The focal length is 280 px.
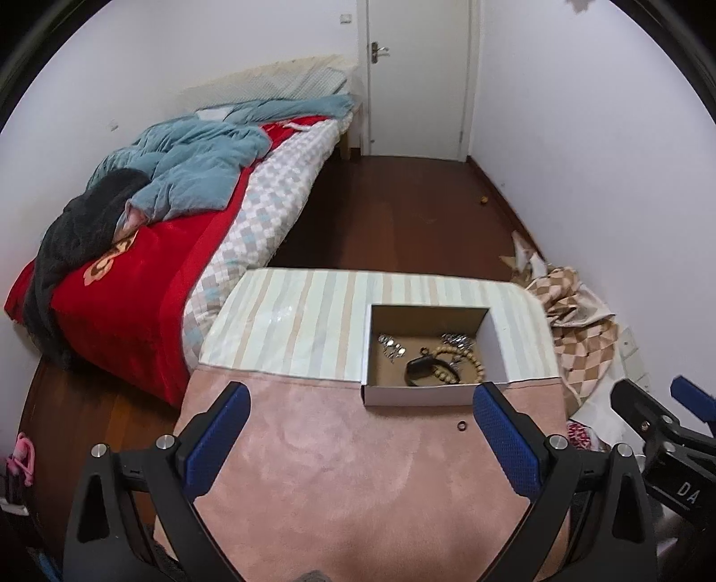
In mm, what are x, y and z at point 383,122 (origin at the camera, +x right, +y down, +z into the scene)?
(197, -1503, 1921)

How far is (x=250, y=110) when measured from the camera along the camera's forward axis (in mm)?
1527

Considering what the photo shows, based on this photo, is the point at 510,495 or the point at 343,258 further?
the point at 343,258

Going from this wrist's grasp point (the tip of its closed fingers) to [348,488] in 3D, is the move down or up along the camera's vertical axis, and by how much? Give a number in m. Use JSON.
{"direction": "down", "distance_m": 0.187}

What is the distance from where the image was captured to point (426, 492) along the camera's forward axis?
10.48 inches

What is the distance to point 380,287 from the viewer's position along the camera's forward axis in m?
0.488

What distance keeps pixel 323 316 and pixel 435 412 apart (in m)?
0.230

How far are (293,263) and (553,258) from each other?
1220 mm

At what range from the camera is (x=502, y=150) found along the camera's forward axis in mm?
1433

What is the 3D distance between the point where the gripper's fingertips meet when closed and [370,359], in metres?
0.267

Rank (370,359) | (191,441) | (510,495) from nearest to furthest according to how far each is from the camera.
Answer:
(191,441)
(510,495)
(370,359)

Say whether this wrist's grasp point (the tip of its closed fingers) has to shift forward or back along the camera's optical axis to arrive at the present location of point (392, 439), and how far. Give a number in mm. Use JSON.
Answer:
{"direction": "forward", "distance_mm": 185}

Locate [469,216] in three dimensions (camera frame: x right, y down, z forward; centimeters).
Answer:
(65.2, -51.5, 149.2)

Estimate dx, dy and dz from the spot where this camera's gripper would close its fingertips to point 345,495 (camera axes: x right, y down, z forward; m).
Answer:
(-0.017, 0.194, 0.138)

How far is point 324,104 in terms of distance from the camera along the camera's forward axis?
142.6 cm

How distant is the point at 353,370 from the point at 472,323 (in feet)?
0.626

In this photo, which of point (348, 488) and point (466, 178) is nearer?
point (348, 488)

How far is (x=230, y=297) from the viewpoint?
47.7 cm

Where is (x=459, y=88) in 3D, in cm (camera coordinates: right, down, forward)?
(79.7, -172.0, 159.6)

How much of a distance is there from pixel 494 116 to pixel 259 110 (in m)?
1.659

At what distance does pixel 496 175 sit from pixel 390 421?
1.895 m

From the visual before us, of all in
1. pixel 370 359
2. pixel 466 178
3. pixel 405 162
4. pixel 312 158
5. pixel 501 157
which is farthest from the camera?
pixel 405 162

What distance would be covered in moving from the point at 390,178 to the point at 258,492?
195.7cm

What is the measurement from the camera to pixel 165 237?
53.5 centimetres

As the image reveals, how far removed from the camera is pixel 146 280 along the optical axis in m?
0.429

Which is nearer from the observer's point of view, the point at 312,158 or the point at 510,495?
the point at 510,495

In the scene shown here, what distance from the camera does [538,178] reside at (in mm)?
1082
